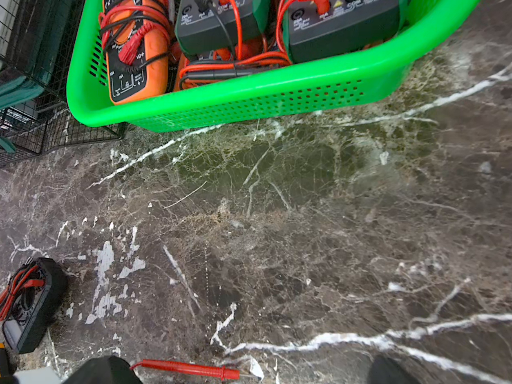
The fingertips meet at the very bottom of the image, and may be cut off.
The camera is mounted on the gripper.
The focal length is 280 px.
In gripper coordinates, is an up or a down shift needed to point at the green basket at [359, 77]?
up
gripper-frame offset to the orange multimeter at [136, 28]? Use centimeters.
10.5 cm to the left, 12.3 cm up and 26.4 cm forward
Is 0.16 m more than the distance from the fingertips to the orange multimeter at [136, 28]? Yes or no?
no
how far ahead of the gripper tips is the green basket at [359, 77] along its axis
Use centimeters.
12.0 cm
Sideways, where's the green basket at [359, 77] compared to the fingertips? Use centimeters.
7.2 cm to the right
